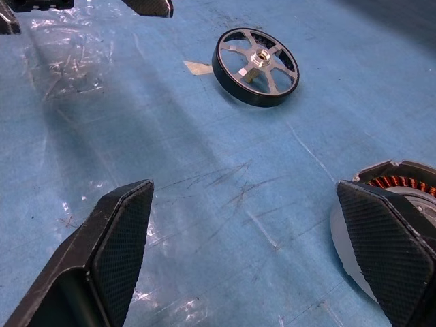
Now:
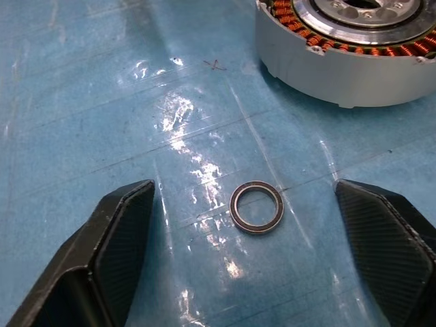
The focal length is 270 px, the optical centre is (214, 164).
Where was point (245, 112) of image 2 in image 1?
hidden
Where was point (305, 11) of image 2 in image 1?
hidden
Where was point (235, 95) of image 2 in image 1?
hidden
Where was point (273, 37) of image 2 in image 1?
hidden
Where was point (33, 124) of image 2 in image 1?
out of view
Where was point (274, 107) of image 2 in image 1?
hidden
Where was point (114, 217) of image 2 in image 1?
on the gripper
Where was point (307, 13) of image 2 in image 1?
hidden
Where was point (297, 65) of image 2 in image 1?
hidden
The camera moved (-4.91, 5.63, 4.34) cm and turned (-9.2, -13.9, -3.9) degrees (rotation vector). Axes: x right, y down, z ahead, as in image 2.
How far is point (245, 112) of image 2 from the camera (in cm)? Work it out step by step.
Same point in image 1: hidden, so can't triangulate
Depth ≈ 12.2 cm
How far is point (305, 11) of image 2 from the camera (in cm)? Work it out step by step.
Same point in image 1: hidden, so can't triangulate
Depth ≈ 11.3 cm
